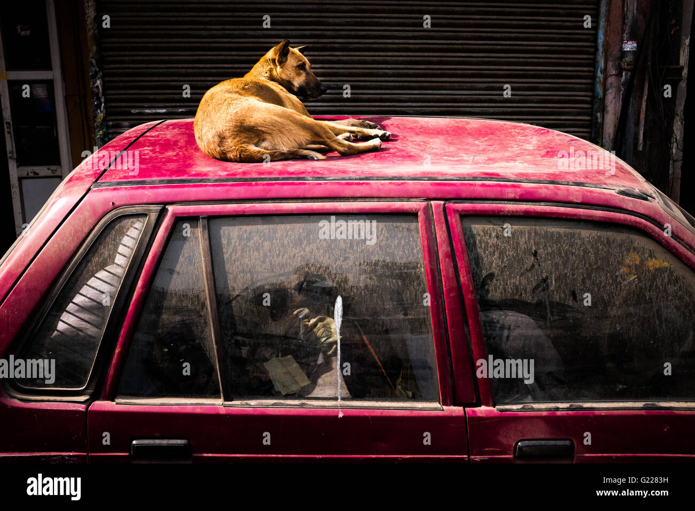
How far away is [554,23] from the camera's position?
19.6 ft

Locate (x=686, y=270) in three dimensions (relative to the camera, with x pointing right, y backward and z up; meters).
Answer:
(1.04, -1.66, -0.05)

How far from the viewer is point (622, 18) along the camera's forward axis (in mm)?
5934

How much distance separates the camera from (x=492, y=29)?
5.93 metres

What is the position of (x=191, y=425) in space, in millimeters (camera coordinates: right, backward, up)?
(-451, -1563, -490)

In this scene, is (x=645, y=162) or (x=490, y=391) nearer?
(x=490, y=391)

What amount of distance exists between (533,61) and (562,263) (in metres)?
5.08

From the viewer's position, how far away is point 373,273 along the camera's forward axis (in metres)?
1.65

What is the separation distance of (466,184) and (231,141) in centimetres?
101

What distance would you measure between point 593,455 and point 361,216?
978mm

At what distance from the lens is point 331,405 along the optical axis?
5.24 ft

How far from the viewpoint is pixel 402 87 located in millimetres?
5988

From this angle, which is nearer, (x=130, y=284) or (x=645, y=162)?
(x=130, y=284)

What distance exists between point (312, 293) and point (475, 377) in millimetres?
544

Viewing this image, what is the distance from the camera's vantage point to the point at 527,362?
1.65 metres

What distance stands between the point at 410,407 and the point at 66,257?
112 centimetres

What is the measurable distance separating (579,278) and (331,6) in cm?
498

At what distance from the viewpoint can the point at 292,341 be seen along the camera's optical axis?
1647 millimetres

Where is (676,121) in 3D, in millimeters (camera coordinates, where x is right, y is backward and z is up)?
(3755, -6191, 1537)

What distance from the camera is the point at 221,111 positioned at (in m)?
2.37
